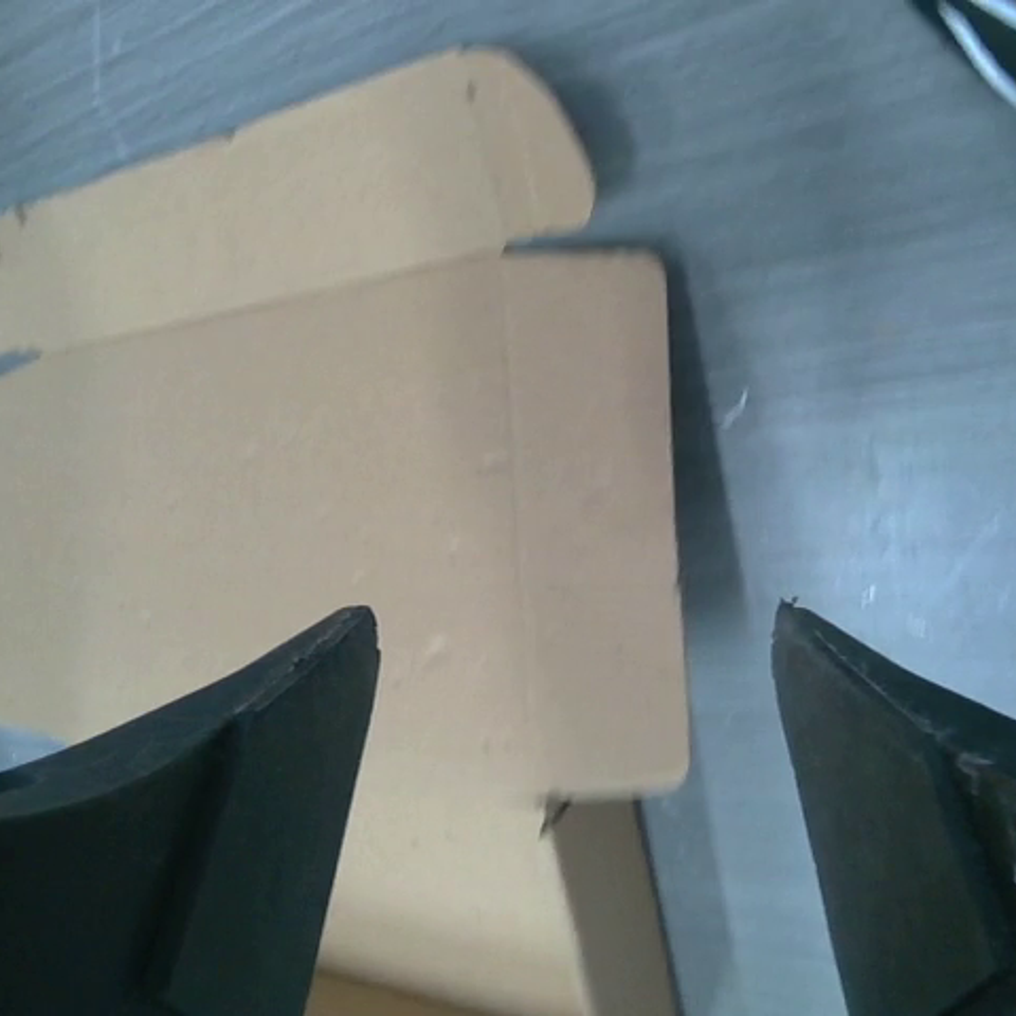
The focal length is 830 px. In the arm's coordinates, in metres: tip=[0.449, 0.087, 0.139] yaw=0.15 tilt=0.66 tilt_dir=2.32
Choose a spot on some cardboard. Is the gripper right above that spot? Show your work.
Cardboard: pixel (413, 424)
Where the gripper would land: (738, 447)
Error right in the picture ≈ -0.113 m
Error up in the picture ≈ -0.001 m
Picture right, in the arm's axes = (cos(yaw), sin(yaw)) = (cos(0.15), sin(0.15)) = (0.989, 0.149)
Picture up, in the arm's axes = (-sin(yaw), cos(yaw)) = (-0.149, 0.989)
Move = error right × picture right + error up × picture up = -0.113 × (0.989, 0.149) + (-0.001) × (-0.149, 0.989) = (-0.112, -0.018) m
Target = tip + move = (0.449, 0.087) + (-0.112, -0.018) = (0.337, 0.069) m
Distance to move = √((-0.112)² + (-0.018)²) = 0.113 m
Lined up (within 0.02 m)? 0.113 ≥ 0.02, so no
